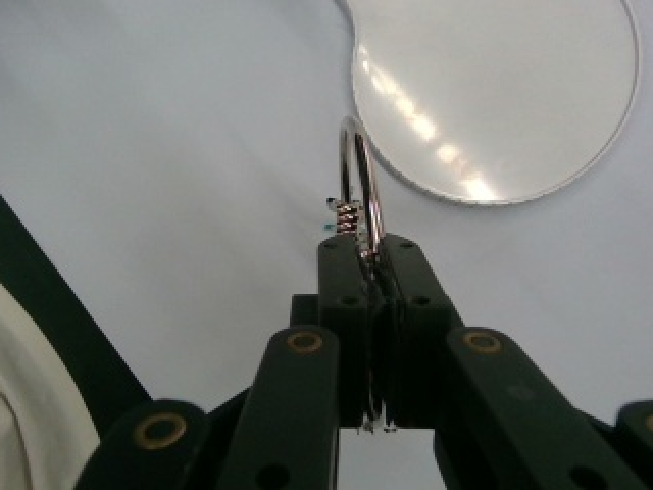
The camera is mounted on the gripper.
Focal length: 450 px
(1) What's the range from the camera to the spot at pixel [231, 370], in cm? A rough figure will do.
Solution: 30
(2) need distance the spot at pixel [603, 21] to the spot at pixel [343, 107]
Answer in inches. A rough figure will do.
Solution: 6
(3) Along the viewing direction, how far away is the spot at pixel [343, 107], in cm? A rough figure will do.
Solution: 29
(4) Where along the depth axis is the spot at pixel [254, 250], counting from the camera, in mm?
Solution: 301
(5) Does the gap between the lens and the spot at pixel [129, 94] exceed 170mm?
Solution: yep
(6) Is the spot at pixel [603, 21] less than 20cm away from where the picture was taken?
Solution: nope
